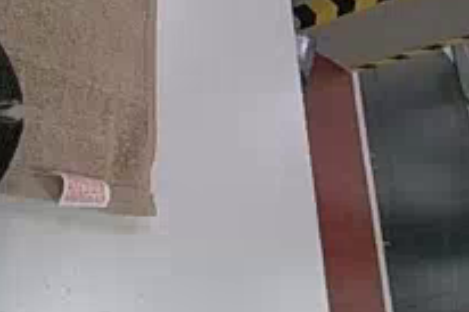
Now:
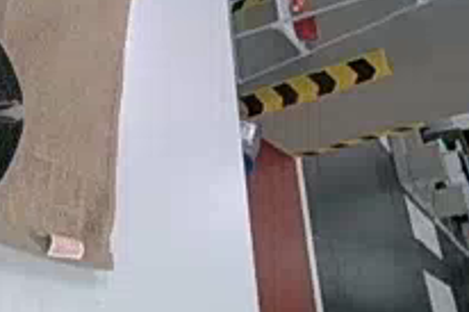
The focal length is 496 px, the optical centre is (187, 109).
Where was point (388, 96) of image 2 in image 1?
[460, 0]
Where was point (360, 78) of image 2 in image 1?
out of view
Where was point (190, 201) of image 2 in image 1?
[233, 147]
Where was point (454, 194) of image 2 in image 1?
out of view
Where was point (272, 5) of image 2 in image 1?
out of view
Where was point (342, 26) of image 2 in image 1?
out of view
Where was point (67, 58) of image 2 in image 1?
out of view
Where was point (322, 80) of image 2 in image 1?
out of view
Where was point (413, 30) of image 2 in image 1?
out of view
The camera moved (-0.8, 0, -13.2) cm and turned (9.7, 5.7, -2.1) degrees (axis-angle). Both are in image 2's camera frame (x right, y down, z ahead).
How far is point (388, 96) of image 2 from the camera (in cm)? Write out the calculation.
Same point in image 1: (460, 0)
Lens distortion: small
With the camera's turn undone = (460, 0) rotated by (-9.7, -5.7, 2.1) degrees = (396, 97)
Parallax in x = 396 - 388 = 8 px, too small to triangulate
Estimated depth ≈ 247.0 cm
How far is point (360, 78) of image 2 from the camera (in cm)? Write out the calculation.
Same point in image 1: out of view, so can't triangulate
Estimated depth ≈ 227.7 cm
